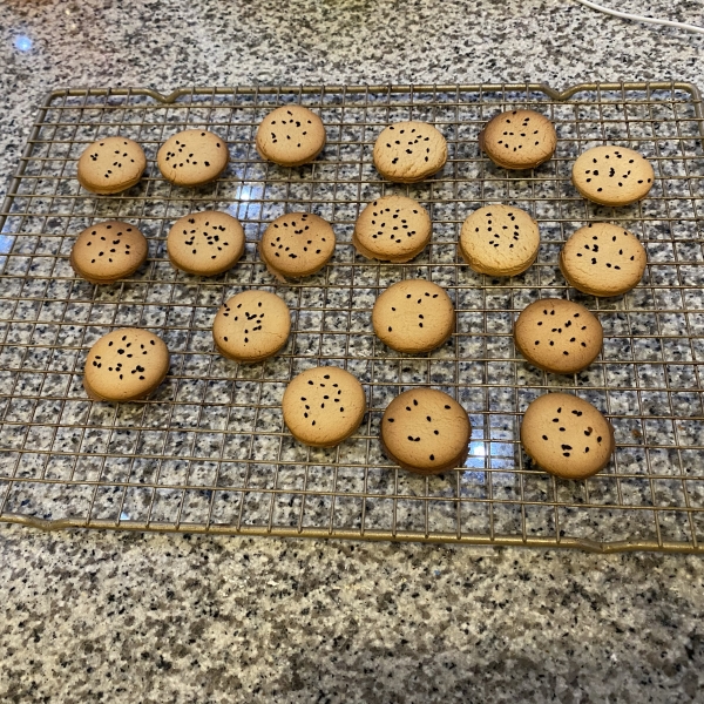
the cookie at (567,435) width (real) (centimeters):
4.7
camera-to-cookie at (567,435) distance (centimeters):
49.8
